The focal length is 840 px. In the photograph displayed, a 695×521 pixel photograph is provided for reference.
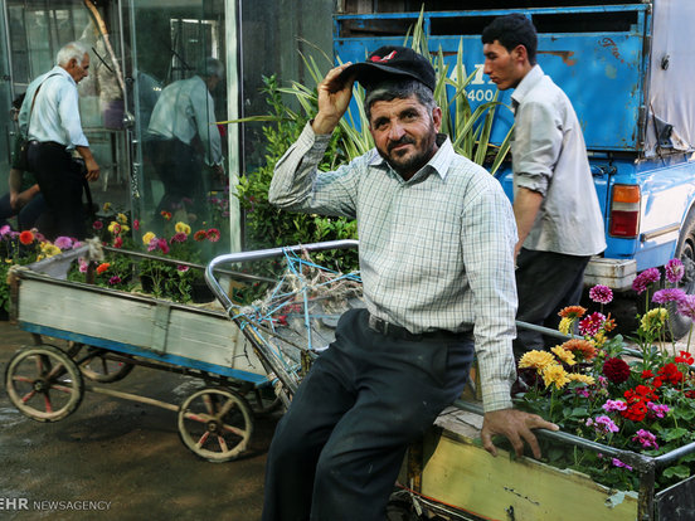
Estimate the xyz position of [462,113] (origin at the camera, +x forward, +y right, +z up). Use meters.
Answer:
(5.64, 0.78, 0.99)

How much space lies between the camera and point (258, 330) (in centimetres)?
334

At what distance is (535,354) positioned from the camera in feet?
8.09

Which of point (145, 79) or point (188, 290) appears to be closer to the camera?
point (188, 290)

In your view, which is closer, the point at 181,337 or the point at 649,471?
the point at 649,471

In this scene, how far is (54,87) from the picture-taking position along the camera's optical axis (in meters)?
6.76

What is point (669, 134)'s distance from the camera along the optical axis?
5507mm

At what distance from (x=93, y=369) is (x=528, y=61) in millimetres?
3373

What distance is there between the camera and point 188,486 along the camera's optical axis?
161 inches

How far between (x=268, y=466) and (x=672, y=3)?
4.27 meters

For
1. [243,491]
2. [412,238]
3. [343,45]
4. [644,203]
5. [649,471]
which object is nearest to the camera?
[649,471]

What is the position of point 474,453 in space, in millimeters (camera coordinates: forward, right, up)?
(2432, 369, -564)

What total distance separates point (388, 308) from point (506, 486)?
66 centimetres

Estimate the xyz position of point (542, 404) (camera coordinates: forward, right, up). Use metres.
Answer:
(2.62, 0.61, -0.45)

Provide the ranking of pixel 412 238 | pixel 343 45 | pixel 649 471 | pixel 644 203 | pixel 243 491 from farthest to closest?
1. pixel 343 45
2. pixel 644 203
3. pixel 243 491
4. pixel 412 238
5. pixel 649 471

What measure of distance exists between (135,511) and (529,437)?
2247 millimetres

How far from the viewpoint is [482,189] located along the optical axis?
101 inches

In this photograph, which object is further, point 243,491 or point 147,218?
point 147,218

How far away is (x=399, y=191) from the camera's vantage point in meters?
2.76

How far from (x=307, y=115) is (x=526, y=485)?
150 inches

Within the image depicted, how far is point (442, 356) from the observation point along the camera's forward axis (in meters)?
2.58

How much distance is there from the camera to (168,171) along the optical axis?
7031 millimetres

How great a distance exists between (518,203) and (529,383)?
1.21 metres
